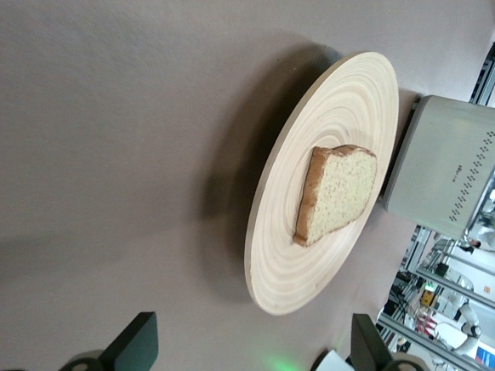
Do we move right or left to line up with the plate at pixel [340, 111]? Right
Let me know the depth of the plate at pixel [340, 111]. Around 348 mm
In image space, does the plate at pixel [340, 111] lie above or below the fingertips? Above
